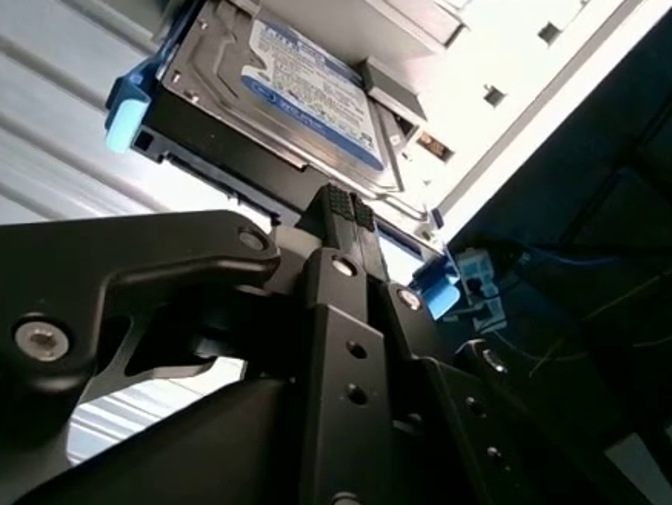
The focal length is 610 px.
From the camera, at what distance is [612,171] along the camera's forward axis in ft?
4.111

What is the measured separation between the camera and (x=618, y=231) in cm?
133.9

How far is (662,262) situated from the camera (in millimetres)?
1406

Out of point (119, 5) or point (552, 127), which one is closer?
point (119, 5)

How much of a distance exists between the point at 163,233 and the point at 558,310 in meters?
1.459

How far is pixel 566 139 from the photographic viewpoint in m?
1.223

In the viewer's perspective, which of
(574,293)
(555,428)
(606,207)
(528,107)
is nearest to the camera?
(555,428)

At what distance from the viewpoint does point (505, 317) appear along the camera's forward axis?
1.444 m

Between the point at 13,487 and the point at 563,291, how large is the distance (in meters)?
1.469

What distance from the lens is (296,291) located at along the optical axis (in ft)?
0.377

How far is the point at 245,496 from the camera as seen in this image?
0.069m

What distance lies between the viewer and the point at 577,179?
127.1 cm

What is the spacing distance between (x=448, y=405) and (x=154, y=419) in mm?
406

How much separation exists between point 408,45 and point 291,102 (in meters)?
0.123

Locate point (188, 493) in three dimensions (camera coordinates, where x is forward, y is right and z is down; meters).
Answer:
(0.066, -0.016, 0.027)

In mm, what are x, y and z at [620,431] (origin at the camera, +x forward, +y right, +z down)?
(1699, 781, 494)

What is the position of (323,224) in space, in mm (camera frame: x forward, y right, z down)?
(142, -3, -7)

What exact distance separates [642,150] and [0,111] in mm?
1218

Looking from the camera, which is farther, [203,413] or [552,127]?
[552,127]

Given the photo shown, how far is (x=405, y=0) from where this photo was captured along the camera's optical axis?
28.8 centimetres

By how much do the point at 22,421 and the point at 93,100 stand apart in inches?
11.25

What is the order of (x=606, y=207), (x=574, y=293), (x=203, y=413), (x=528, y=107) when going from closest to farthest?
(x=203, y=413), (x=528, y=107), (x=606, y=207), (x=574, y=293)
